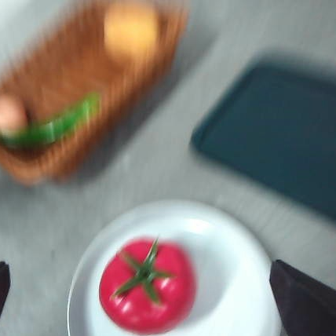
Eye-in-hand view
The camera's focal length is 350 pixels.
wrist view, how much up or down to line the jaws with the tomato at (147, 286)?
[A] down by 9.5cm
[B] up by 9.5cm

A

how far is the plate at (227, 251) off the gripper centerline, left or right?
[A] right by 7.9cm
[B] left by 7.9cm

A

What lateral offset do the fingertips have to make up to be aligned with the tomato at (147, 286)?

Right by 0.5cm.

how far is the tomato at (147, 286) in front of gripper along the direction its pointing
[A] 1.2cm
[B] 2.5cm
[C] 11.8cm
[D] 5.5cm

C

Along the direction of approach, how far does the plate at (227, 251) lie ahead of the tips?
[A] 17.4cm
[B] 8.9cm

A

